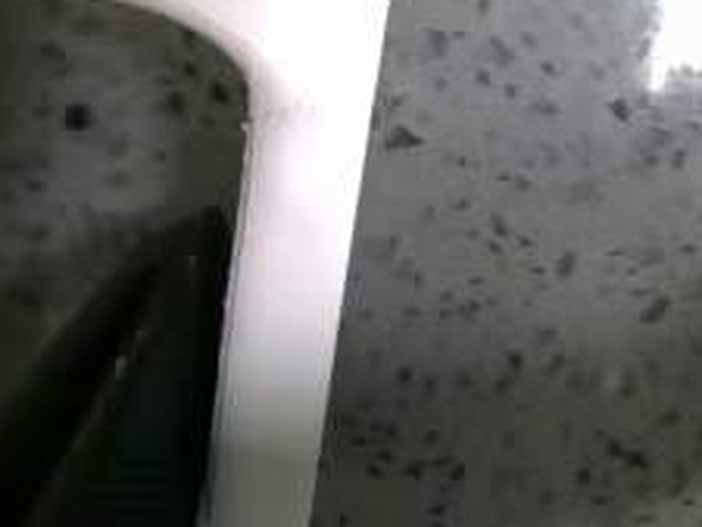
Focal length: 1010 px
Tell me how far into the scene the spot at pixel (419, 251) sits, measured from the camera. Roughly is fine. -> about 5 inches
Is the spot at pixel (485, 210) at a shallower depth than the spot at pixel (241, 512)? Yes or no? -> no
Estimate the distance between the camera and the spot at pixel (42, 201). Roughly is fine. -> about 5 inches
Tell me if the spot at pixel (379, 176) is beyond 2 inches from the camera. Yes or no? -> yes
Estimate depth: the spot at pixel (422, 316). Roughly is fine. -> about 5 inches
What is the distance between the camera and the spot at pixel (379, 509)? Roughly is fine. -> about 6 inches
The spot at pixel (241, 512) is how far from the spot at pixel (485, 210)? Roughly is fine. -> about 2 inches
